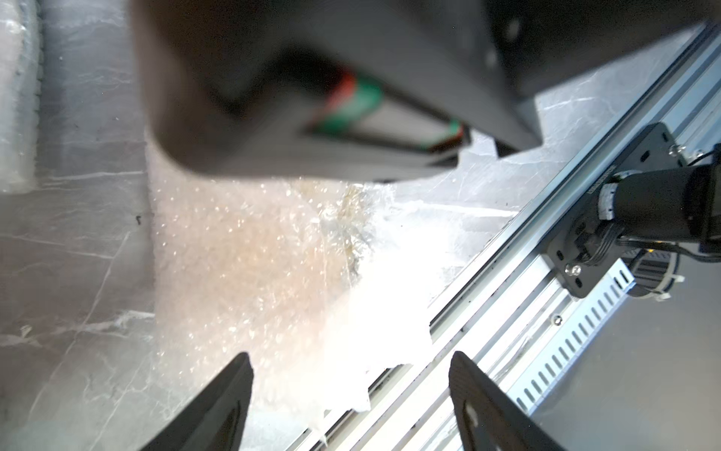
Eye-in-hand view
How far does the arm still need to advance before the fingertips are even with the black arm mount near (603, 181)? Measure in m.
0.19 meters.
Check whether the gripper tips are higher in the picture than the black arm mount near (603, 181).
No.
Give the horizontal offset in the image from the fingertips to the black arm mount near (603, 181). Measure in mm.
264 millimeters to the right.
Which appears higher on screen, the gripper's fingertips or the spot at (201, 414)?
The gripper's fingertips.
